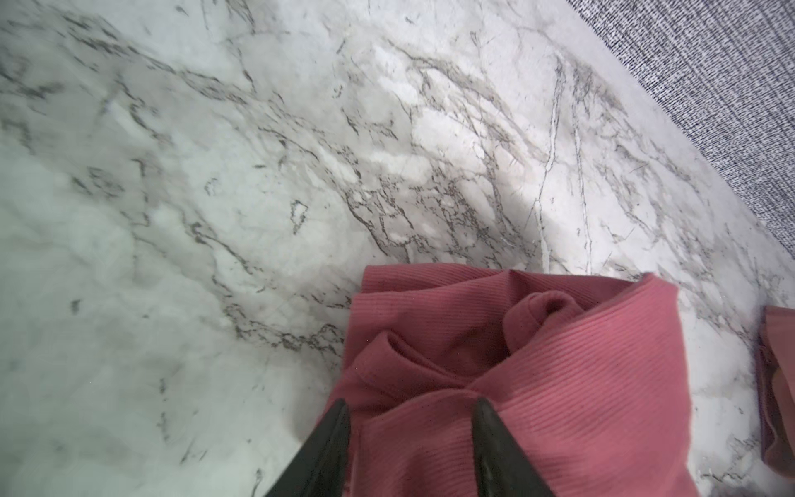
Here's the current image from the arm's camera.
Operator: How far from the tips of my gripper is the cloth at <567, 347>? (in metres)
Robot: 0.059 m
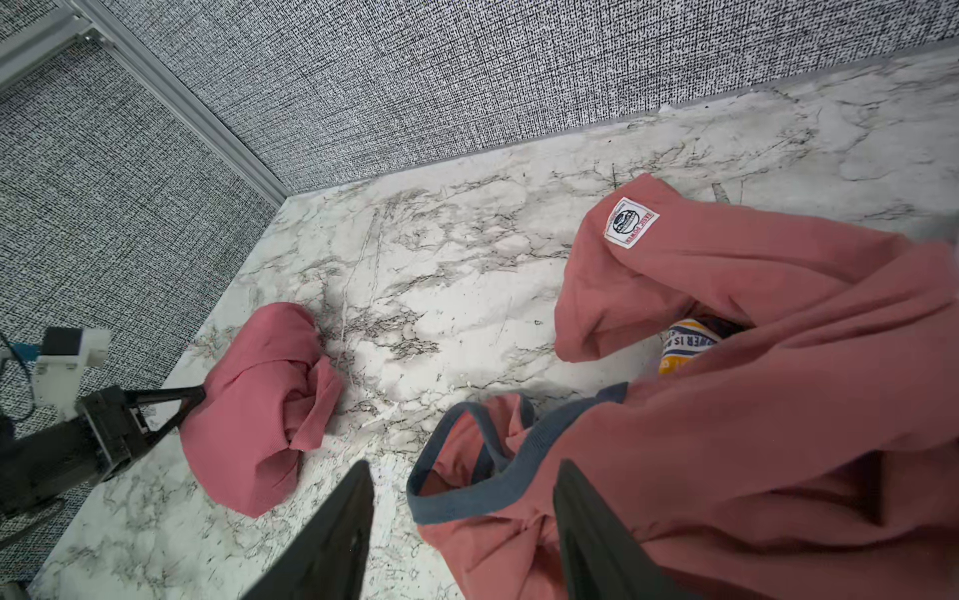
Operator: How far from the tips of my gripper is the cloth at <271, 386>? (in metres)
Robot: 0.320 m
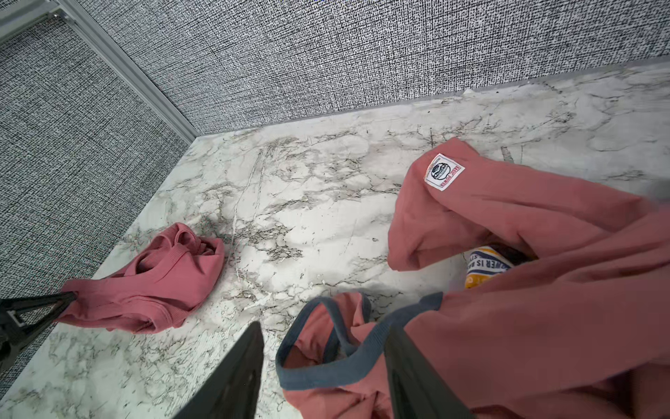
Operator: How far from the tips of my gripper is the cloth at <145, 299>? (in metres)
Robot: 0.356 m
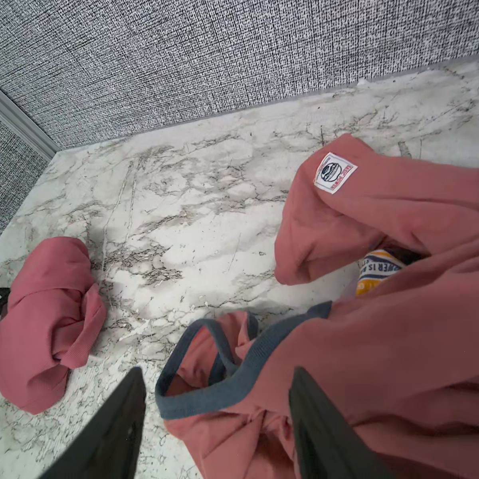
Operator: How far from the tips of my gripper is the cloth at <44, 335>? (in metres)
Robot: 0.308 m
